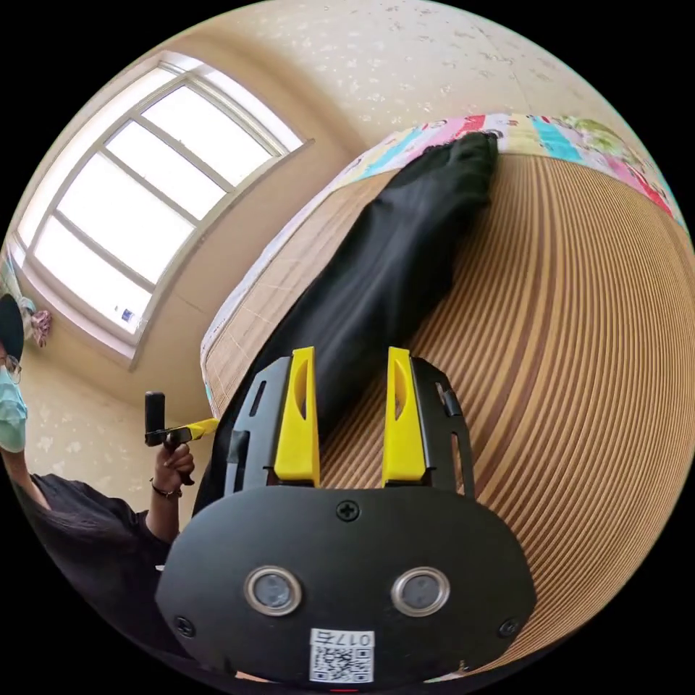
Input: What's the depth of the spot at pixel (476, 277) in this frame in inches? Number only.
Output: 6
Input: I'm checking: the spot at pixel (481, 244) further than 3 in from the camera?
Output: Yes
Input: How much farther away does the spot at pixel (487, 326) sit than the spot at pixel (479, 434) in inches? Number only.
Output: 1
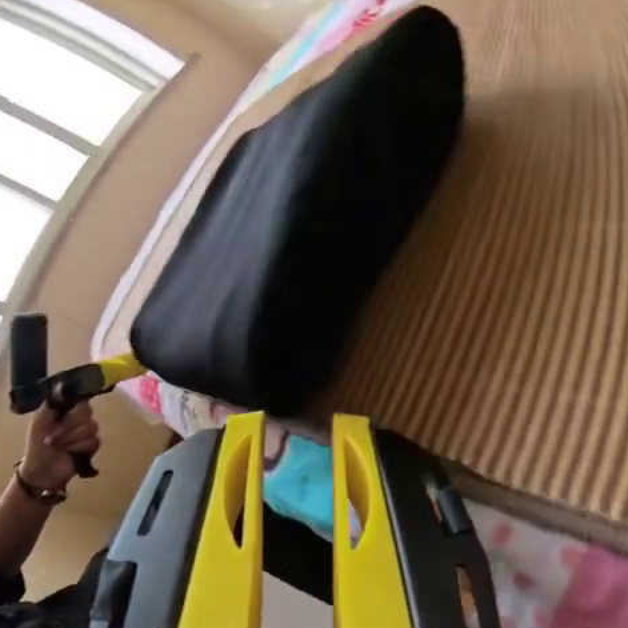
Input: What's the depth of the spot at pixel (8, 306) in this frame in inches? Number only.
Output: 40
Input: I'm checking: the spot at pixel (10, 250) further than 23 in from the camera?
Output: Yes
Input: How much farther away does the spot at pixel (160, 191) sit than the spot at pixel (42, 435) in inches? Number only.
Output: 40
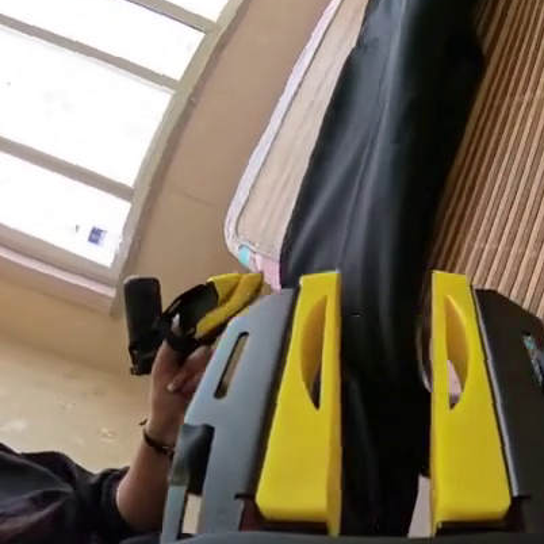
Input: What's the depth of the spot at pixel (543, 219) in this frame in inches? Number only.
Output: 5
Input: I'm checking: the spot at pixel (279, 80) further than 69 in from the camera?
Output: No
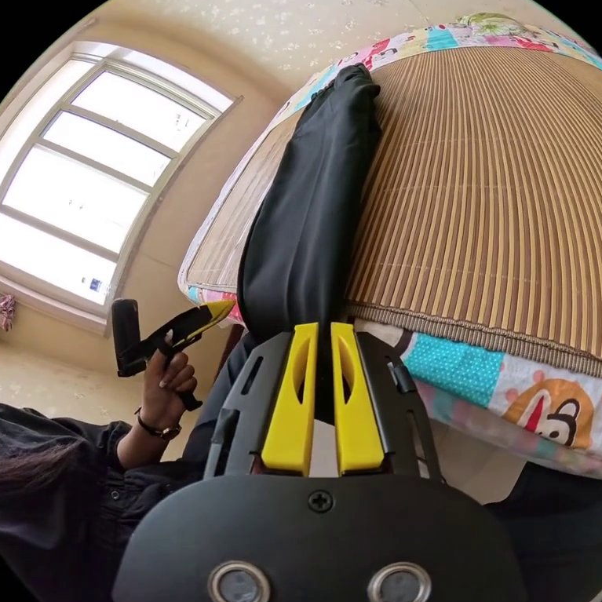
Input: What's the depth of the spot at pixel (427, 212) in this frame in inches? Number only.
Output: 7
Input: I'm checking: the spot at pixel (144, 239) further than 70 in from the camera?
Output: No
